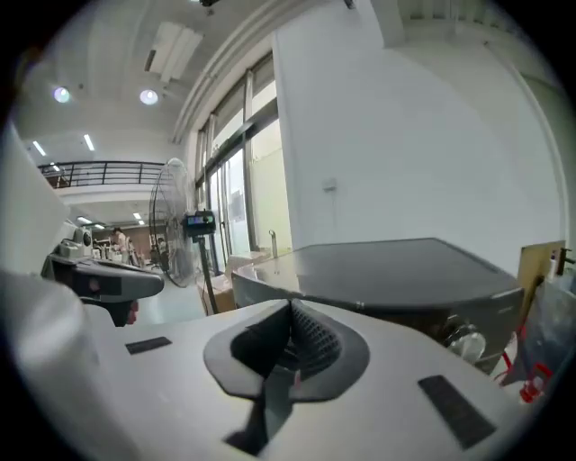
Input: Is it the case that the machine at [406, 269] lies farther from the camera than the spot at pixel [256, 229]? Return a boolean.
Output: False
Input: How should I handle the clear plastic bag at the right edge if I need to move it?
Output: Lift it gently from the top with support underneath, so it doesn't tear or spill whatever is inside.
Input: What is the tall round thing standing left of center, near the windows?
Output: It looks like a large fan with a round wire cage.
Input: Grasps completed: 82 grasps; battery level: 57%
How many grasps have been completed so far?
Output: 82 grasps have been completed.
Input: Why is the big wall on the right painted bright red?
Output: It isn't red; it's white.
